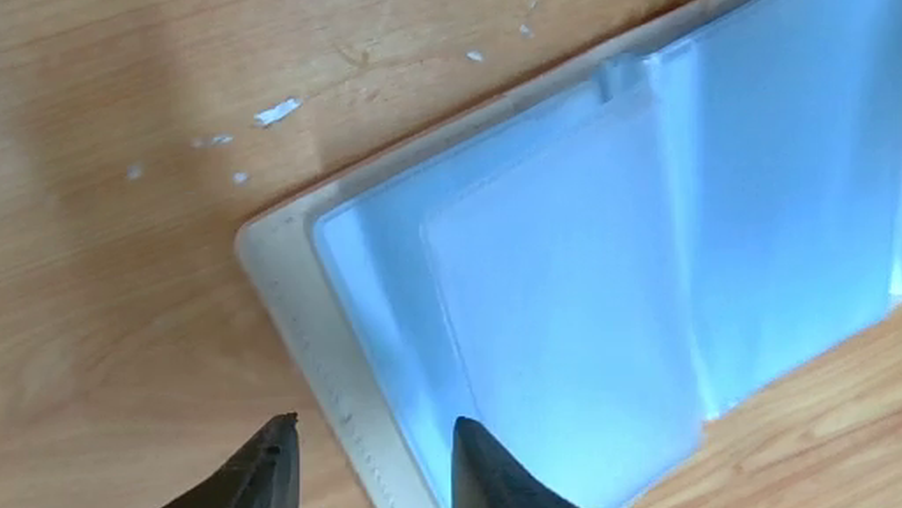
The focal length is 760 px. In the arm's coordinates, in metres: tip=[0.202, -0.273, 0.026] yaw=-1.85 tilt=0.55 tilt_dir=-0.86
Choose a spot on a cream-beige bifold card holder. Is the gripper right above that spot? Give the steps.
Cream-beige bifold card holder: at (561, 277)
Going straight down, the gripper lands at: (350, 396)
Offset right in the image ~ 0.045 m
Offset up in the image ~ 0.024 m
Image right, in the arm's axes = (cos(yaw), sin(yaw)) = (cos(-1.85), sin(-1.85)) = (-0.276, -0.961)
Image up, in the arm's axes = (-sin(yaw), cos(yaw)) = (0.961, -0.276)
Move = offset right * image right + offset up * image up = 0.045 * (-0.276, -0.961) + 0.024 * (0.961, -0.276) = (0.011, -0.050) m
Target = tip + move = (0.202, -0.273) + (0.011, -0.050) = (0.213, -0.323) m
Length of the move = sqrt(0.011**2 + (-0.050)**2) = 0.051 m
Lined up (within 0.02 m)? 0.051 >= 0.02, so no
